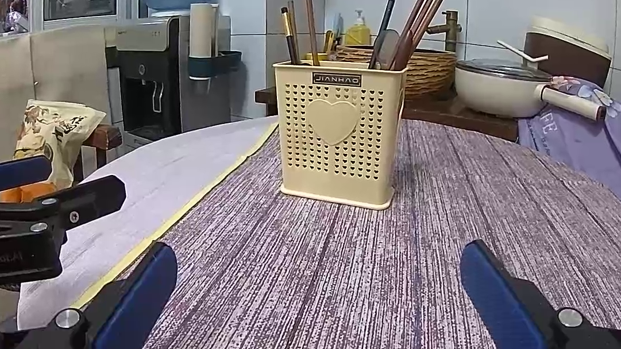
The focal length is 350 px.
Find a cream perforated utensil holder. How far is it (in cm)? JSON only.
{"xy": [338, 111], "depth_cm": 37.0}
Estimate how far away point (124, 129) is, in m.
1.191
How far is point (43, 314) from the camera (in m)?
0.188
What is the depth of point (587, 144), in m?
0.624
